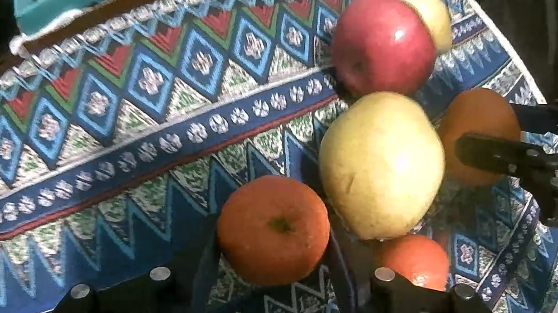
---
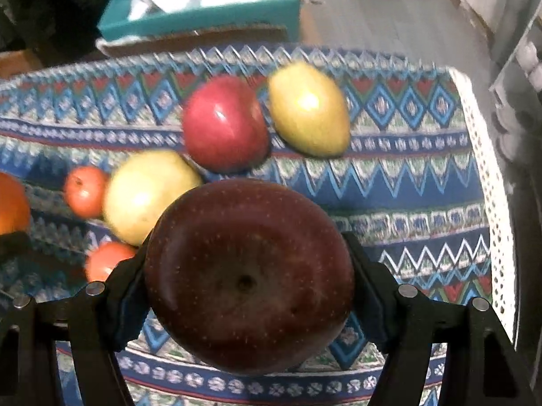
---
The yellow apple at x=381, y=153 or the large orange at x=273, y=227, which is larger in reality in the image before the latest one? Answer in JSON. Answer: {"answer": "yellow apple"}
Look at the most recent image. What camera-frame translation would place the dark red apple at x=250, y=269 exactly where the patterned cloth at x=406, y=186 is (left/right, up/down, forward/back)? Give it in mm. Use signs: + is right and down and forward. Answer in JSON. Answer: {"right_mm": 132, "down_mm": -9, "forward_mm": 139}
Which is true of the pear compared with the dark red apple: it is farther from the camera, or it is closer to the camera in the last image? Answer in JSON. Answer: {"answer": "farther"}
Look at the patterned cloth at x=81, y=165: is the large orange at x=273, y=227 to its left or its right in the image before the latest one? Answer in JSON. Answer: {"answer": "right"}
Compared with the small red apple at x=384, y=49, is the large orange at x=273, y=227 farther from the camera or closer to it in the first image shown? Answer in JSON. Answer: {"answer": "closer"}
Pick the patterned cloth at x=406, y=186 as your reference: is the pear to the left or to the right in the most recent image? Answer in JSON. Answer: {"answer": "left"}
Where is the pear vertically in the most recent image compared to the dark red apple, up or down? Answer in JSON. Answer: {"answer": "up"}
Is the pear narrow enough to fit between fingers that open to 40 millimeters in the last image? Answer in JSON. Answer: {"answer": false}
